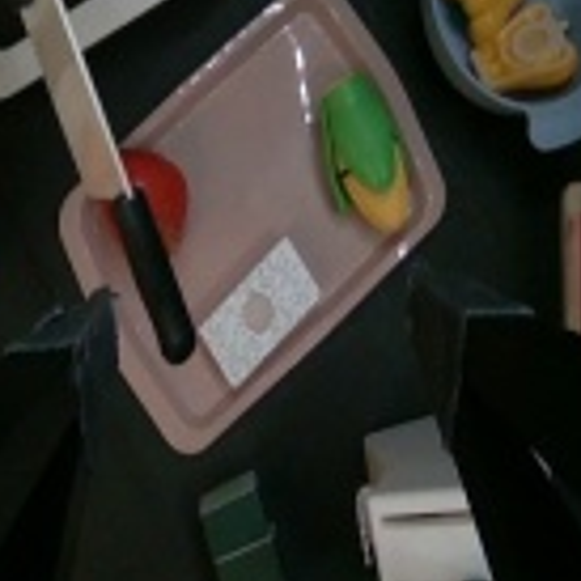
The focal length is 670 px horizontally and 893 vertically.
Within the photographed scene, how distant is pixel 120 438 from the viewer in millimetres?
422

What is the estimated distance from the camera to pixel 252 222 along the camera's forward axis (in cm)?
42.9

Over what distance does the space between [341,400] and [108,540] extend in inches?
6.41

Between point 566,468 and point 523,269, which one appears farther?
point 523,269

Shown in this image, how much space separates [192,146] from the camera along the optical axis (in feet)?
1.398

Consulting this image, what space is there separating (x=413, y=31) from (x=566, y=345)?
36.4cm

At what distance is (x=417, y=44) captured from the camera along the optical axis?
17.46 inches

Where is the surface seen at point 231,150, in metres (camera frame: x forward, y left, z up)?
(0.429, 0.039, 0.068)

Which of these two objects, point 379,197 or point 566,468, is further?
point 379,197

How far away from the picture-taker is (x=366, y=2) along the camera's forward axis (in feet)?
1.447

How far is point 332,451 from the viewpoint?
0.438m

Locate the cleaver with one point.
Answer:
[69, 74]

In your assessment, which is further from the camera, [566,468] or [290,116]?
[290,116]

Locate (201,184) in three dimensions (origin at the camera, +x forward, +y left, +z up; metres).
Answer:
(0.426, 0.058, 0.052)

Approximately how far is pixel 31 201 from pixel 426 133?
0.261 meters

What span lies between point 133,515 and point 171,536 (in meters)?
0.026

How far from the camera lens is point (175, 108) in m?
0.417

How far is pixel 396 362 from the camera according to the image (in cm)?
44.4

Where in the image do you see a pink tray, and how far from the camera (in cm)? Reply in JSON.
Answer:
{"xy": [277, 95], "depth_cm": 43.4}
